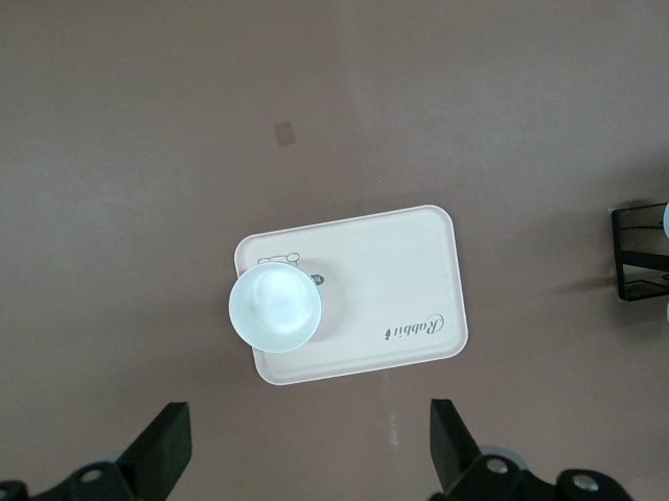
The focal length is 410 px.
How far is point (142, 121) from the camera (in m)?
0.55
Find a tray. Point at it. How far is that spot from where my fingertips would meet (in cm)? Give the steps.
Where the fingertips would meet: pixel (312, 408), depth ≈ 16.4 cm
Tray: pixel (384, 270), depth ≈ 57.1 cm
Forward = object depth - fingertip depth = 57.1 - 16.4 = 40.7 cm
Right of the fingertips ≈ 7.5 cm
Down from the fingertips ≈ -4.0 cm
Straight-line distance = √(forward² + right² + down²) = √(40.7² + 7.5² + (-4.0)²) = 41.6 cm
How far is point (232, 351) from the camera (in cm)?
58.6
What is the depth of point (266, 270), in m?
0.54
